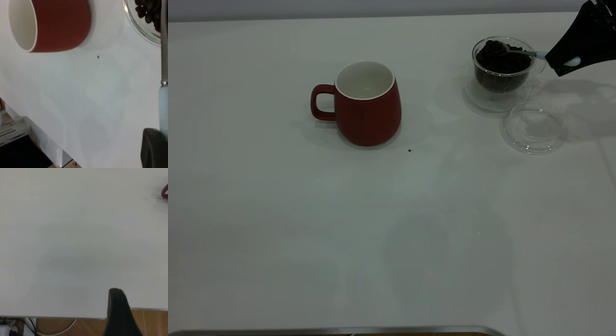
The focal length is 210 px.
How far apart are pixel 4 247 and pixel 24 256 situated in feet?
0.183

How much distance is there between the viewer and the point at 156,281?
0.505 m

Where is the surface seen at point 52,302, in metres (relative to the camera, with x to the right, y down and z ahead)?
(-0.068, 0.111, 0.465)

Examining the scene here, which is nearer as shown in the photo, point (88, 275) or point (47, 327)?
point (88, 275)

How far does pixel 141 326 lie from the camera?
1.560m

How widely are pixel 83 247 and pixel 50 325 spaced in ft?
3.970

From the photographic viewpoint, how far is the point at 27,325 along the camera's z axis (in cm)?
157.3

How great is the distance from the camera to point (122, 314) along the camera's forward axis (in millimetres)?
96

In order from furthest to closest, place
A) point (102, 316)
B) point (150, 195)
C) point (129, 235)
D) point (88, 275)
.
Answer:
1. point (150, 195)
2. point (129, 235)
3. point (88, 275)
4. point (102, 316)

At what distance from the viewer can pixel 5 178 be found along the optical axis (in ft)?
1.969

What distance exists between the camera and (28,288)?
1.555 ft

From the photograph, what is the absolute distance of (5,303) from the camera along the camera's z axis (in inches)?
17.95

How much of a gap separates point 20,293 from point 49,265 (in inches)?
3.60

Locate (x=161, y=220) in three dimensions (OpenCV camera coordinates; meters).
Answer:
(0.204, -0.084, 0.581)

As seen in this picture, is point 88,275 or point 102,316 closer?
point 102,316

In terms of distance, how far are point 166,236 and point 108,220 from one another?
0.497 ft

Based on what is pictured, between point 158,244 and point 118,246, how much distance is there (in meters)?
0.103

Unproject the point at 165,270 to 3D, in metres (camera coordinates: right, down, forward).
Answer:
(0.192, 0.043, 0.519)

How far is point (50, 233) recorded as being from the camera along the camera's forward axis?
53.7 centimetres

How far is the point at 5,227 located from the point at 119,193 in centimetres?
32.2

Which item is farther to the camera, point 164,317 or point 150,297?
point 164,317

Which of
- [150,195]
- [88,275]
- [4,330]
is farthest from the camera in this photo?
[4,330]

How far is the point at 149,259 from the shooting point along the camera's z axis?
0.529m
